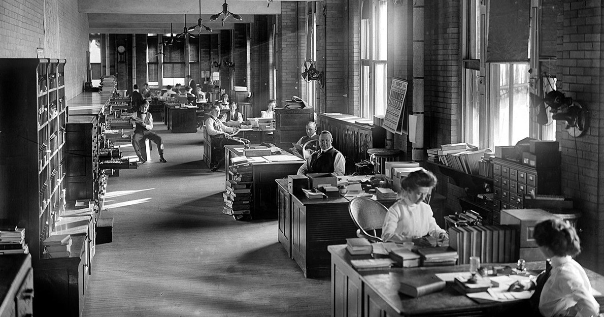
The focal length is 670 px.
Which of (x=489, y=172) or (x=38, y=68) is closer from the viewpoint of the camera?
(x=38, y=68)

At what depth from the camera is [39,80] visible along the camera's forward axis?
19.1ft

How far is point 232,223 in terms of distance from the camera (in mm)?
10031

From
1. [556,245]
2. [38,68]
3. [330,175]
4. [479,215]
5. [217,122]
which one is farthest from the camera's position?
[217,122]

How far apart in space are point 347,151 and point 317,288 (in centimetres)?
554

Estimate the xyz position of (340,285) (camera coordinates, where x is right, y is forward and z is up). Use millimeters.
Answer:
(292, 5027, -953)

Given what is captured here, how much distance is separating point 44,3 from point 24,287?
17.6 feet

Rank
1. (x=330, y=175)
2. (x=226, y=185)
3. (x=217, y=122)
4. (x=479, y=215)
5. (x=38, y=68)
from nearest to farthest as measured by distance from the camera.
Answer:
(x=38, y=68)
(x=479, y=215)
(x=330, y=175)
(x=226, y=185)
(x=217, y=122)

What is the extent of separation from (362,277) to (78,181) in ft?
16.1

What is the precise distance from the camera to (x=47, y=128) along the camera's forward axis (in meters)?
6.36

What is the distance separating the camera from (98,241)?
8.78 m

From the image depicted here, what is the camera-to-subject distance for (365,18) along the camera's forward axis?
1240cm

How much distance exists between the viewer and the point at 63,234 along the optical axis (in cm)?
622

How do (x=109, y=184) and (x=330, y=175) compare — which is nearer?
(x=330, y=175)

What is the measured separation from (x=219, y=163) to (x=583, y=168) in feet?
33.5

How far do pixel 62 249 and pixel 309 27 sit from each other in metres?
11.7

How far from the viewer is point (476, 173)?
7238mm

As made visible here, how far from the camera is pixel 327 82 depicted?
45.4 feet

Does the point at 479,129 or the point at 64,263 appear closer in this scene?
the point at 64,263

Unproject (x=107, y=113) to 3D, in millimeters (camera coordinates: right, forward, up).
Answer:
(-5023, 17234, 1159)

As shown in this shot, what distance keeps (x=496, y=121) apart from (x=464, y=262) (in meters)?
3.18

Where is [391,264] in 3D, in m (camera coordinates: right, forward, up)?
(0.63, 4.71, -0.75)

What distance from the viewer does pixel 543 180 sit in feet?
19.4
